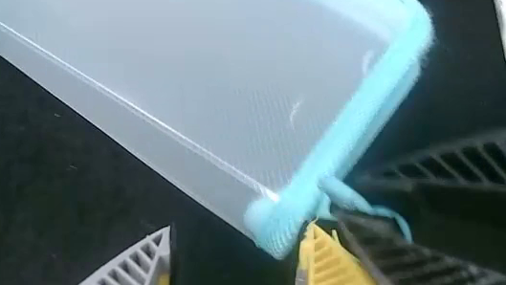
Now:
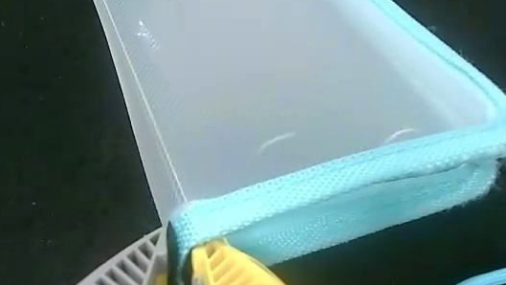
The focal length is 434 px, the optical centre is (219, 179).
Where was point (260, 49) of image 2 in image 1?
out of view
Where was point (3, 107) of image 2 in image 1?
out of view
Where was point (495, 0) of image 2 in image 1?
out of view
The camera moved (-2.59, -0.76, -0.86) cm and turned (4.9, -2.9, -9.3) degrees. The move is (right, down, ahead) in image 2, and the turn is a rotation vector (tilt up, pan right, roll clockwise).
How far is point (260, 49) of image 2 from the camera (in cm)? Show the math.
Match in image 1: out of view, so can't triangulate
Estimated depth ≈ 23.1 cm
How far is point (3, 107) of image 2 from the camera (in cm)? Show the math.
Match in image 1: out of view, so can't triangulate
Estimated depth ≈ 21.6 cm
